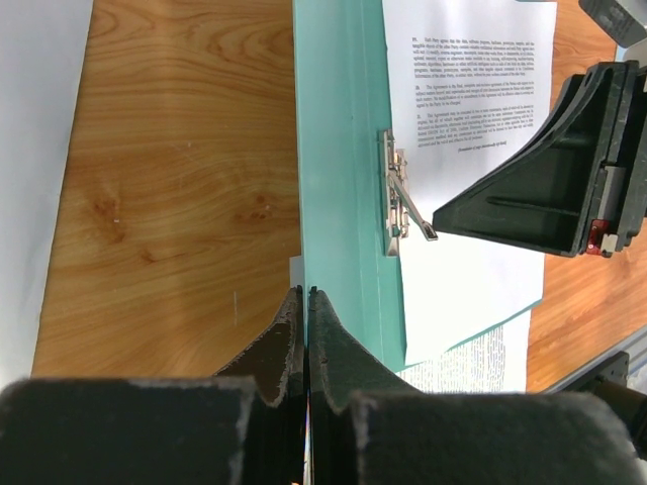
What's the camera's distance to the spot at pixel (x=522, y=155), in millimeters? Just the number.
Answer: 250
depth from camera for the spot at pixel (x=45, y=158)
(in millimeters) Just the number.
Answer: 212
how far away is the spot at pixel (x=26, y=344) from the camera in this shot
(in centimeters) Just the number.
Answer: 21.8
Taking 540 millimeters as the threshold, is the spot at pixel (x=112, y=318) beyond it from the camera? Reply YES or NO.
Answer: NO.
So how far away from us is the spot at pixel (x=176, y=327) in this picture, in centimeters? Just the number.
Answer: 26.2
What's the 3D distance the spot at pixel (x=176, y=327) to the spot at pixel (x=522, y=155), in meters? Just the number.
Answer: 0.226
